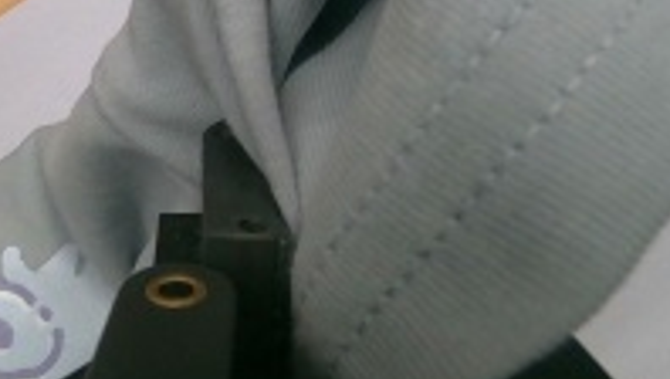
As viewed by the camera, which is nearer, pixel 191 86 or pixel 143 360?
pixel 143 360

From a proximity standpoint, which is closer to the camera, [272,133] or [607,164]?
[607,164]

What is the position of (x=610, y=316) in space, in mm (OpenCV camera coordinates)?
(124, 57, 370)

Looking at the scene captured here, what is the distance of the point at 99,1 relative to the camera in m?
0.376

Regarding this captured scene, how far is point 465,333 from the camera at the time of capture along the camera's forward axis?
69mm

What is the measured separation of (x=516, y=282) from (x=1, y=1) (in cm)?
40.0

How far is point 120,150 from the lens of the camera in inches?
5.47

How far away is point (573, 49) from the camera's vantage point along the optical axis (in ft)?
0.212

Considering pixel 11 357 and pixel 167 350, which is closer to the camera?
pixel 167 350

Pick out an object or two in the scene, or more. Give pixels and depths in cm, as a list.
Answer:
- garment (502, 65): 6.5 cm

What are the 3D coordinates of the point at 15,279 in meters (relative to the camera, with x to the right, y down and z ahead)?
(-0.075, 0.022, 0.165)

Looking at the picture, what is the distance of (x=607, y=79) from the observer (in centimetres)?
6.5

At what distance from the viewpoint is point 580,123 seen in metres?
0.065

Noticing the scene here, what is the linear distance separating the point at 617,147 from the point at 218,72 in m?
0.049

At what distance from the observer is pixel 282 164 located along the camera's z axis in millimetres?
90

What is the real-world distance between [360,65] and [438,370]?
39mm

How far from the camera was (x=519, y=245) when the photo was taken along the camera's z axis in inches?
2.65
